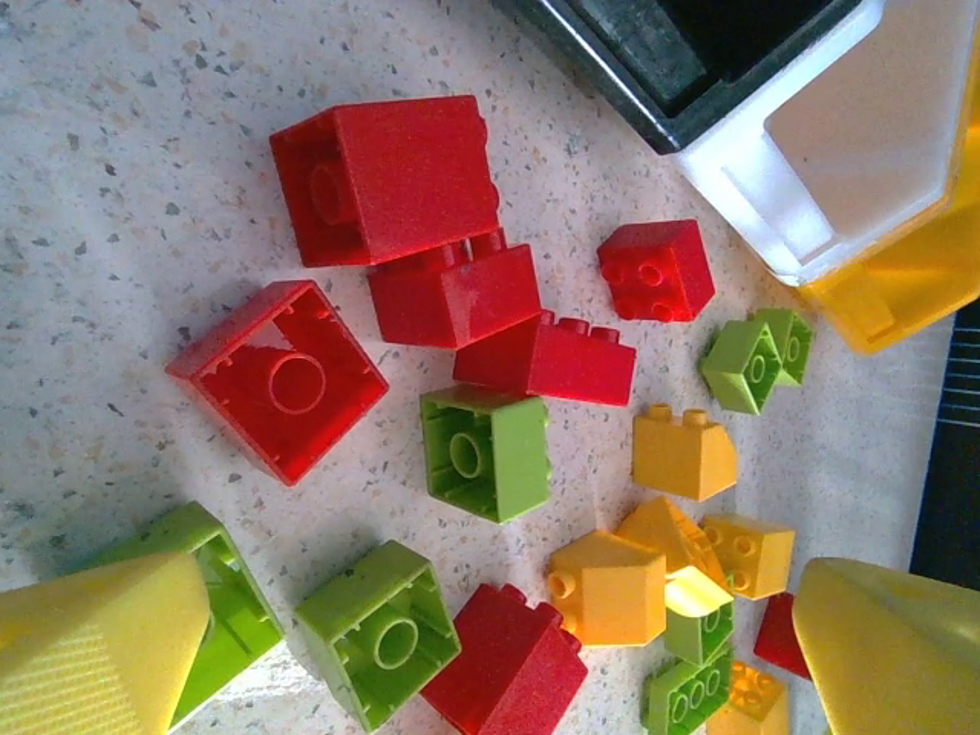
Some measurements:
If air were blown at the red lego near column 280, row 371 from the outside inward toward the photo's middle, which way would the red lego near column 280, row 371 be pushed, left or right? Right
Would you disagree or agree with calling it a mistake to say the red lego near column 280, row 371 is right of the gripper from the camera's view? Agree
